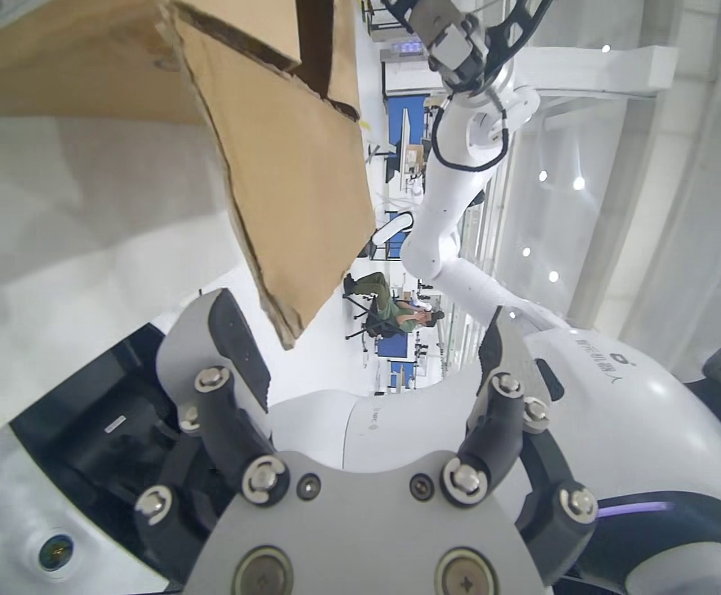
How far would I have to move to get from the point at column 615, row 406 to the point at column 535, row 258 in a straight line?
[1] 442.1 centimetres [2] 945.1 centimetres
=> [2] 945.1 centimetres
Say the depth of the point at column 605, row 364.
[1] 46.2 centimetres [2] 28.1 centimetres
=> [2] 28.1 centimetres
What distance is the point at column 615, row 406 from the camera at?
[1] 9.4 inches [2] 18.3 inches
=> [1] 9.4 inches
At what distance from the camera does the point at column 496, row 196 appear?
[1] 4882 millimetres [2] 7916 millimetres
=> [2] 7916 millimetres
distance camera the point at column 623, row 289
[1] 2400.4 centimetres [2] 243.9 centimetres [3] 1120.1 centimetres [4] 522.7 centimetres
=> [4] 522.7 centimetres
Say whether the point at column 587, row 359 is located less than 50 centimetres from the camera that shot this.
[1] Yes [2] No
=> [1] Yes
